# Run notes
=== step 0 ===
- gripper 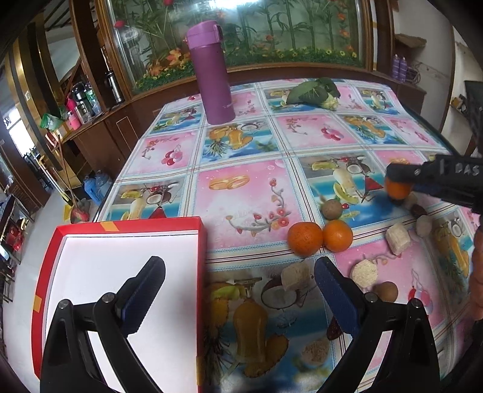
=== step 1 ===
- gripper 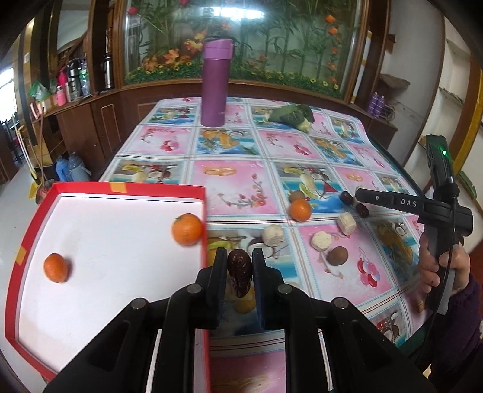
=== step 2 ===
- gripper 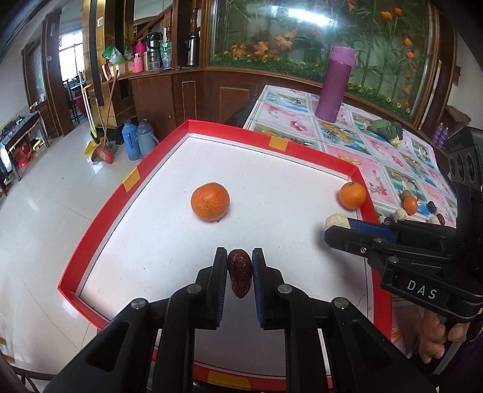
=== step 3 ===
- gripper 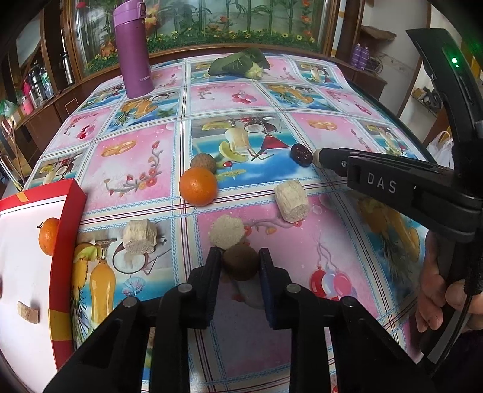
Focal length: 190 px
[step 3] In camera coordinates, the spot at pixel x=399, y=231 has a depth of 15 cm.
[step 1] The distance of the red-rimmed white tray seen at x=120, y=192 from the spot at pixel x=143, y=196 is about 4 cm.
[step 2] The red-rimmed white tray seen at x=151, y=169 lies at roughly 19 cm from the camera.
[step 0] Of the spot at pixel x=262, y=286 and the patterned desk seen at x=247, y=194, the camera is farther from the patterned desk seen at x=247, y=194.
